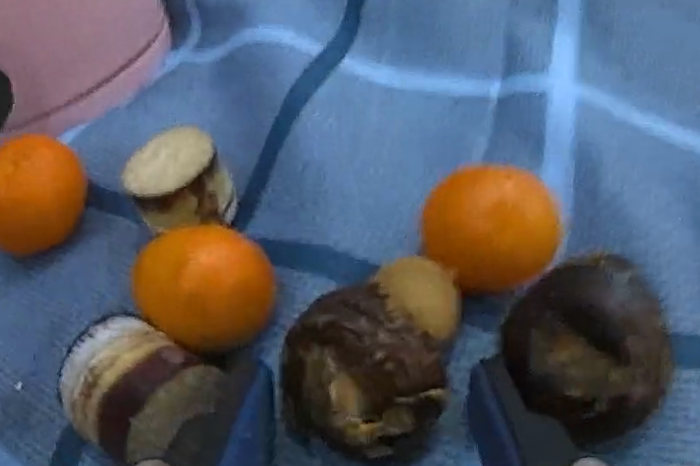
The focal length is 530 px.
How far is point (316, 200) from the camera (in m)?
0.173
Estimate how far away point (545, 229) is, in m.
0.136
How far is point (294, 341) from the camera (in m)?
0.111
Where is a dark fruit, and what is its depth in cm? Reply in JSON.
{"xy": [363, 373], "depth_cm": 10.1}
